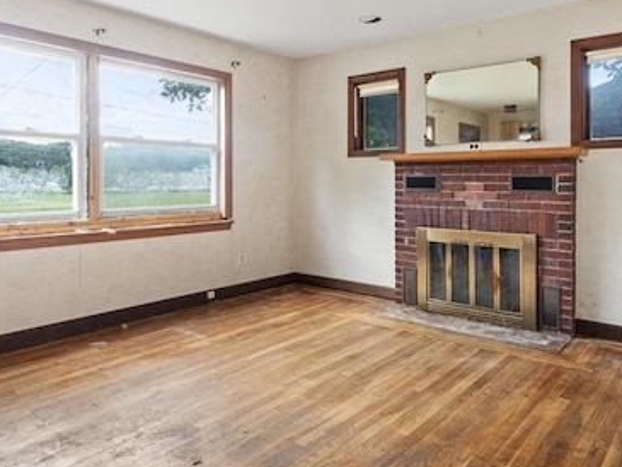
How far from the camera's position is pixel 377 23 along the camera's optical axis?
14.3ft

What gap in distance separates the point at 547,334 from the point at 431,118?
2.16 meters

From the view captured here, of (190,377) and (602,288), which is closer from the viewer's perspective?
(190,377)

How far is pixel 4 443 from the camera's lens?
2383 mm

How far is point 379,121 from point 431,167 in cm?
88

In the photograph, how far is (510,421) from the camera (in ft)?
8.57

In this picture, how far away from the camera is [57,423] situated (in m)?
2.58

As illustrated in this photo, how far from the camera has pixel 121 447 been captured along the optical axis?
2.37 meters

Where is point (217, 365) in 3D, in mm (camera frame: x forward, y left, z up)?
(3353, 616, -853)

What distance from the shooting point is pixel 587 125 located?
394cm

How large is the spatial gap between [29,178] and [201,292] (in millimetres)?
1883

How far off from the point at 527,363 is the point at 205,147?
11.2 feet

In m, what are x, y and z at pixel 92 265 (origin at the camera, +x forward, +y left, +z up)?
(4.05, 1.77, -0.24)

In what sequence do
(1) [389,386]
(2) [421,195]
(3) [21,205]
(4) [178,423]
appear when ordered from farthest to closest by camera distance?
(2) [421,195]
(3) [21,205]
(1) [389,386]
(4) [178,423]

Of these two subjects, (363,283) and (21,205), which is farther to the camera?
(363,283)

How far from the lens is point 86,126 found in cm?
396

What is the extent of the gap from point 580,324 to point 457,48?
2.60m

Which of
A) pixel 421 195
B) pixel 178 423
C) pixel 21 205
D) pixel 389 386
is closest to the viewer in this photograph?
pixel 178 423

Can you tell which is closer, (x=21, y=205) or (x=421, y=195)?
(x=21, y=205)

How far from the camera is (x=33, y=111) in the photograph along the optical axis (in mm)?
3692

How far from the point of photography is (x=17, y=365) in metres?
3.35

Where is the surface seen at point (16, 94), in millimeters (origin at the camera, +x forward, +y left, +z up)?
(3595, 2191, 1038)

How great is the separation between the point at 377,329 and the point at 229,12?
292 centimetres
